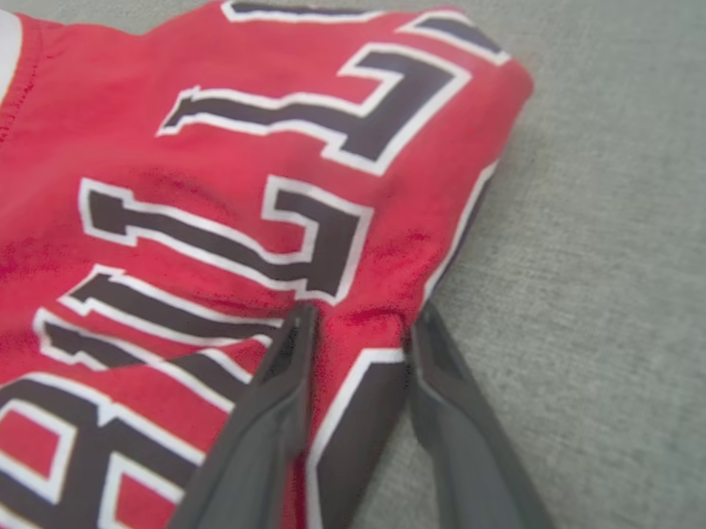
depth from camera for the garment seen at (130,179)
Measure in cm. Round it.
10 centimetres
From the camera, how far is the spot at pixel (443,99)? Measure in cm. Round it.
9 centimetres
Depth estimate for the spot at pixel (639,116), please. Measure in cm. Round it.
10 centimetres
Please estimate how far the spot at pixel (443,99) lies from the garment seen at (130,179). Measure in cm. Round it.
7 centimetres
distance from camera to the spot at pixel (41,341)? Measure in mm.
101 millimetres
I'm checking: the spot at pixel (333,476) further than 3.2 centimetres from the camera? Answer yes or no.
Yes
